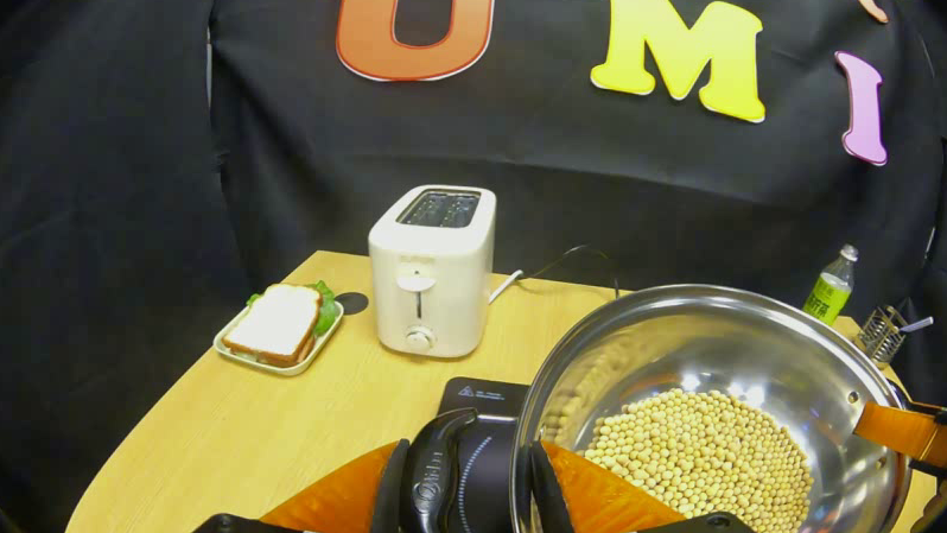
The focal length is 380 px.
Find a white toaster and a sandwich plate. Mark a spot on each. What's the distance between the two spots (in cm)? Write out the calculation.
White toaster: at (431, 234), depth ≈ 34.5 cm
Sandwich plate: at (235, 356), depth ≈ 35.8 cm
Offset across the image ≈ 27.6 cm
Depth offset = 35.8 - 34.5 = 1.3 cm
Total distance = √(offset across the image² + depth offset²) = √(27.6² + 1.3²) = 27.6 cm
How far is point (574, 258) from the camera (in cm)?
67.5
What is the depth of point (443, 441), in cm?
14.2
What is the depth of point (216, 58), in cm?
44.9
